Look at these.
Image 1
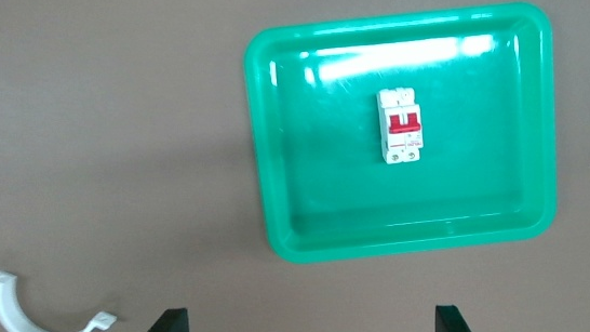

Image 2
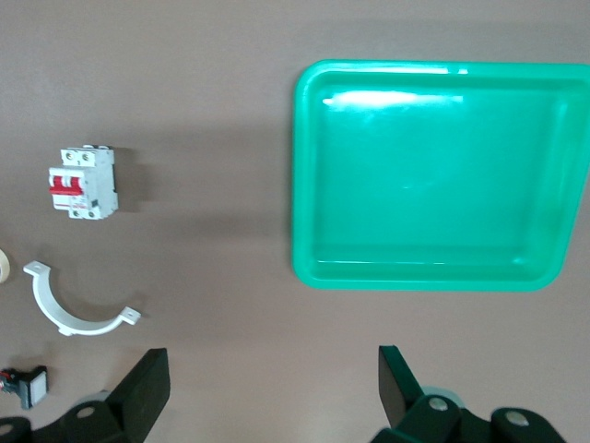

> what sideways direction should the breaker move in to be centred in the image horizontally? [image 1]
left
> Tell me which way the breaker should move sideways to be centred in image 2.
right
